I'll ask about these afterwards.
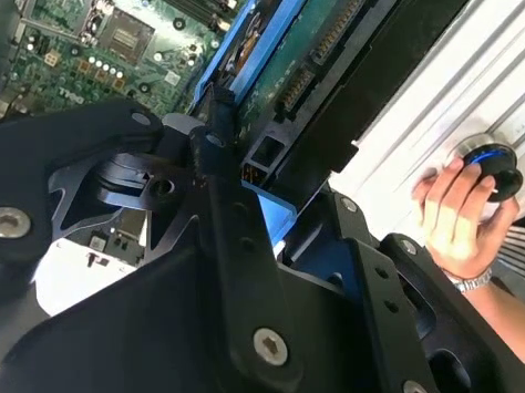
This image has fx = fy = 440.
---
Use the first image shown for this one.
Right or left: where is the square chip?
left
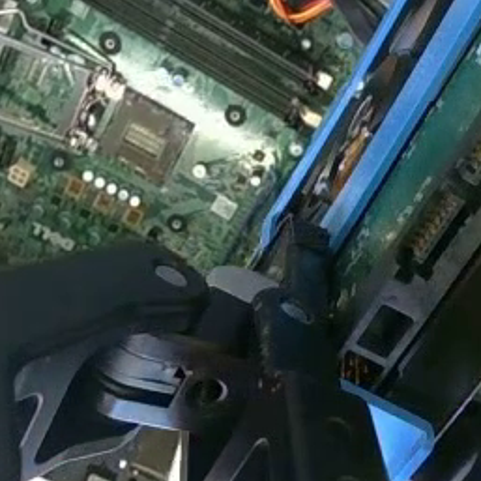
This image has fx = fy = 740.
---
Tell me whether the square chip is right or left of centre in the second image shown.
left
